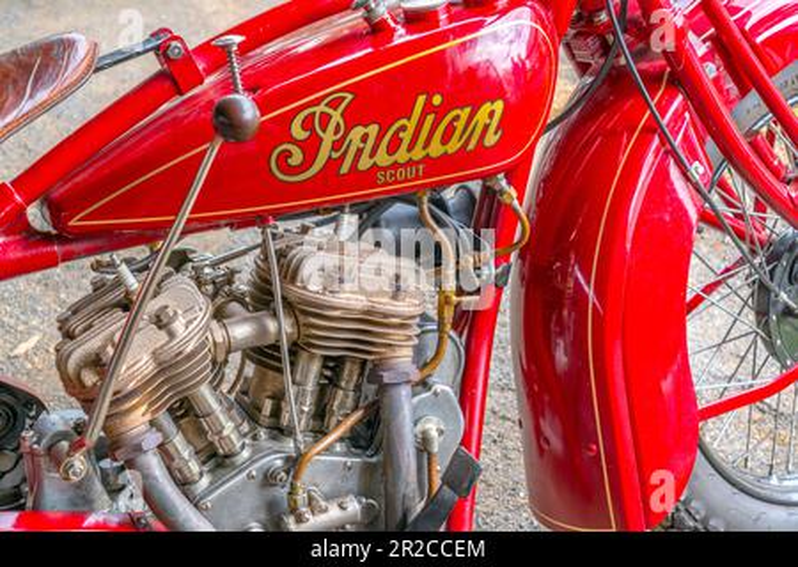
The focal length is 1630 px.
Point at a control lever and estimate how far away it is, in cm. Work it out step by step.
Location: (227, 128)
Endpoints: (68, 479), (242, 39)
Apparent size = sqrt((242 - 68)^2 + (479 - 39)^2) = 473 px
Physical size: about 38.5 cm
Distance = focal length * physical size / apparent size = 1630 * 38.5 / 473 = 132.7 cm
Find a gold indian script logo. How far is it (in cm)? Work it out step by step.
Location: (380, 140)
Endpoints: (273, 151), (500, 123)
Apparent size = sqrt((500 - 273)^2 + (151 - 123)^2) = 229 px
Physical size: about 20.4 cm
Distance = focal length * physical size / apparent size = 1630 * 20.4 / 229 = 145.2 cm
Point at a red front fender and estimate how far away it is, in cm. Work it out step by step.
Location: (609, 318)
Endpoints: (598, 527), (619, 73)
Apparent size = sqrt((619 - 598)^2 + (527 - 73)^2) = 454 px
Physical size: about 45.7 cm
Distance = focal length * physical size / apparent size = 1630 * 45.7 / 454 = 164.1 cm
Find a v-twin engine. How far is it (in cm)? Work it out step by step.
Location: (259, 403)
Endpoints: (36, 427), (458, 381)
Apparent size = sqrt((458 - 36)^2 + (427 - 381)^2) = 424 px
Physical size: about 39.8 cm
Distance = focal length * physical size / apparent size = 1630 * 39.8 / 424 = 153.0 cm
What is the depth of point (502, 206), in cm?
160.0
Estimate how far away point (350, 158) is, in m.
1.45
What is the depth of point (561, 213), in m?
1.63
